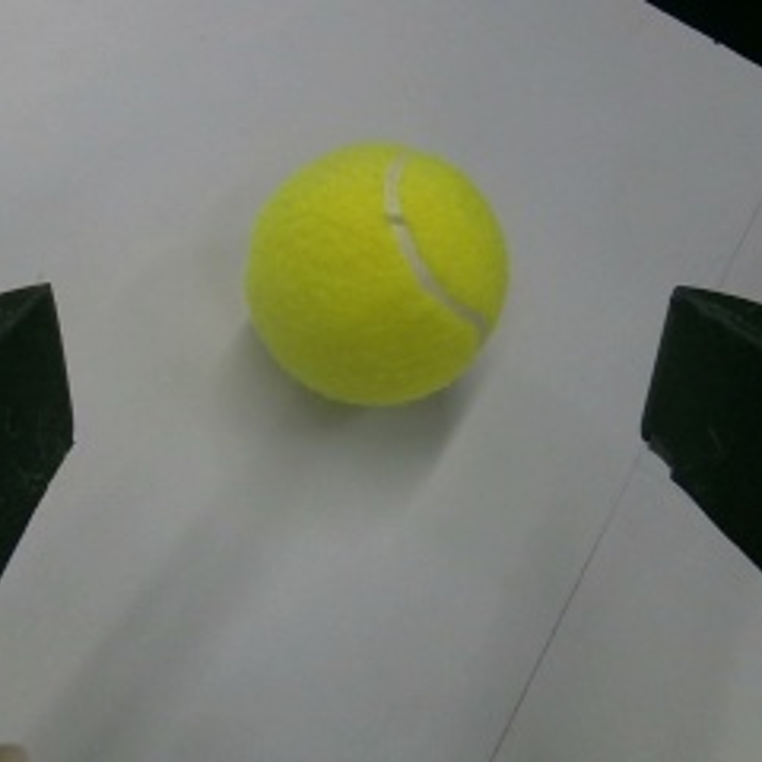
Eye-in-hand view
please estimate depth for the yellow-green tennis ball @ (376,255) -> ~14.9 centimeters
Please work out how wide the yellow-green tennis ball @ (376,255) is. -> ~6.1 centimeters
